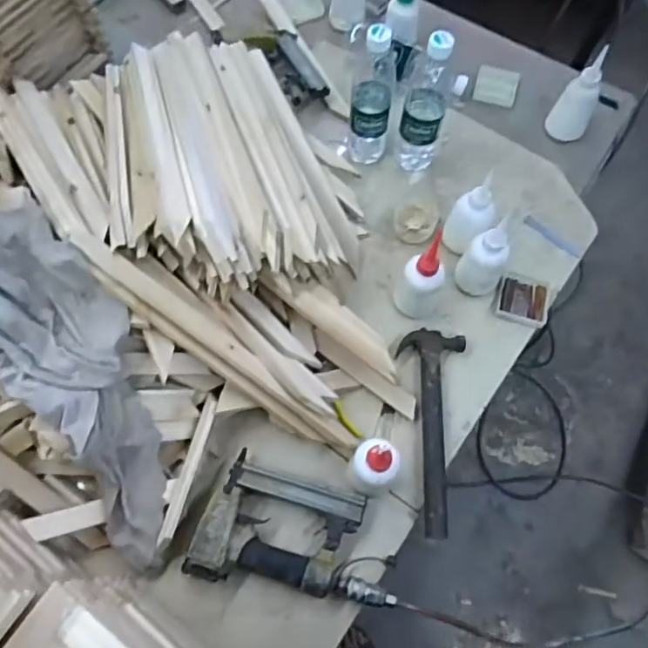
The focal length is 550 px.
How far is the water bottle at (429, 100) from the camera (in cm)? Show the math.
Edge pixels: (440, 29), (412, 172)
Real size ≈ 21.3 cm
Size in the image = √((440 − 412)² + (172 − 29)²) = 146 px
Distance from the camera = focal length × real size / size in the image = 550 × 21.3 / 146 = 80.2 cm
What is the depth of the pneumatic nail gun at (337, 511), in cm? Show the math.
Edge pixels: (198, 523), (399, 604)
Real size ≈ 26.1 cm
Size in the image = √((399 − 198)² + (604 − 523)²) = 217 px
Distance from the camera = focal length × real size / size in the image = 550 × 26.1 / 217 = 66.2 cm
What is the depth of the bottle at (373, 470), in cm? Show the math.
Edge pixels: (373, 438), (373, 496)
Real size ≈ 7.0 cm
Size in the image = 496 − 438 = 58 px
Distance from the camera = focal length × real size / size in the image = 550 × 7.0 / 58 = 66.4 cm
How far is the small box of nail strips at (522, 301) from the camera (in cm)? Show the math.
Edge pixels: (496, 294), (549, 309)
Real size ≈ 8.0 cm
Size in the image = √((549 − 496)² + (309 − 294)²) = 55 px
Distance from the camera = focal length × real size / size in the image = 550 × 8.0 / 55 = 80.0 cm
